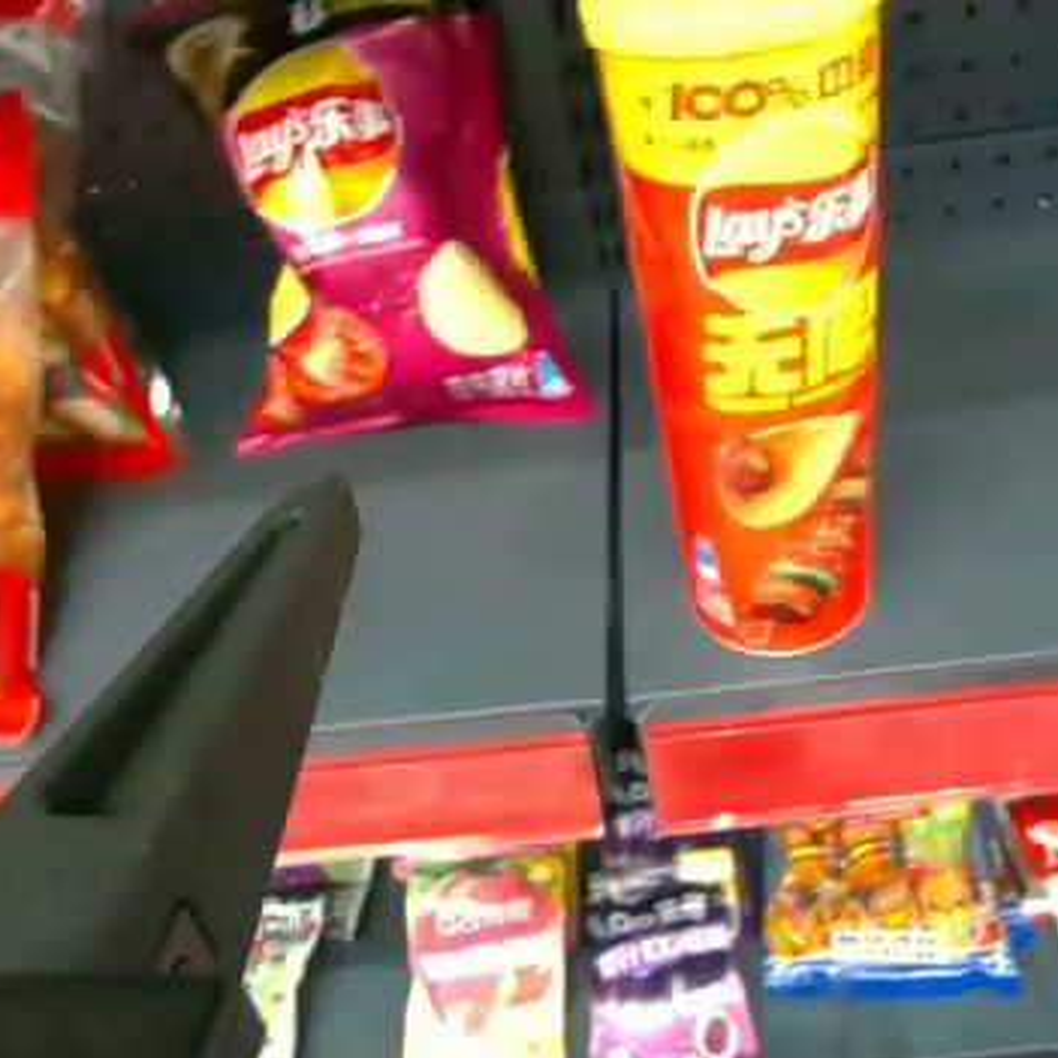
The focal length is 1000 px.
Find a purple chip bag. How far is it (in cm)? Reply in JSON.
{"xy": [661, 908], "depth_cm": 70.1}
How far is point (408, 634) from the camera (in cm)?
37.3
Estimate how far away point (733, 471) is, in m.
0.284
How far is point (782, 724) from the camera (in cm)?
32.9
